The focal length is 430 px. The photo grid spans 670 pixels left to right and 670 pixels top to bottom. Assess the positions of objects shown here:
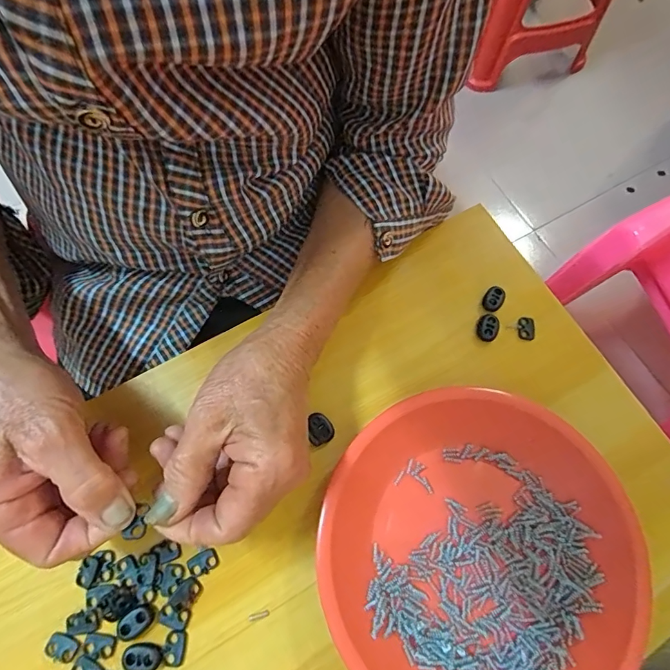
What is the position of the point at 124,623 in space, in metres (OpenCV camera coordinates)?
(-0.126, 0.172, 0.259)

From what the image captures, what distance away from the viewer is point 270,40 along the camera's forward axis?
0.176m

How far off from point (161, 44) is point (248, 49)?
0.114 feet

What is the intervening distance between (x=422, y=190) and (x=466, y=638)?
0.972 ft

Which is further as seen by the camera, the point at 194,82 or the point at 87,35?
the point at 194,82

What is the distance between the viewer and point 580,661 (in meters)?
0.250

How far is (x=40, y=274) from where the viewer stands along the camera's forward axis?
0.362 metres

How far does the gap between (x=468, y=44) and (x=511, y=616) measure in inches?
13.34

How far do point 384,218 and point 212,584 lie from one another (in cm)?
26.7

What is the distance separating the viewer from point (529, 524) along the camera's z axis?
0.283 meters

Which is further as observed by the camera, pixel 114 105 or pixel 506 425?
pixel 506 425

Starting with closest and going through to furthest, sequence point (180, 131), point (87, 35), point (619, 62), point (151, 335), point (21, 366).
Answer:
1. point (87, 35)
2. point (180, 131)
3. point (21, 366)
4. point (151, 335)
5. point (619, 62)

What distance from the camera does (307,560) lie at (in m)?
0.279

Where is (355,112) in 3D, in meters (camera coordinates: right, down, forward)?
(0.015, -0.161, 0.313)

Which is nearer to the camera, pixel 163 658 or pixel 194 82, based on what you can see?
pixel 194 82

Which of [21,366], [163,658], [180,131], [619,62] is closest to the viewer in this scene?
[180,131]

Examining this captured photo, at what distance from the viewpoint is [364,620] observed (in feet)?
0.838

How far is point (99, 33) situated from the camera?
15.0 centimetres

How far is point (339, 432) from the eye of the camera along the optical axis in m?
0.304

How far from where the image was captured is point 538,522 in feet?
0.931

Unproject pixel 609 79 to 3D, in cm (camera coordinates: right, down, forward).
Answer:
(72.3, -67.2, 113.9)

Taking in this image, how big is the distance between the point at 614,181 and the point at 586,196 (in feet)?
0.256

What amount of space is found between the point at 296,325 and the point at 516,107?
4.322ft
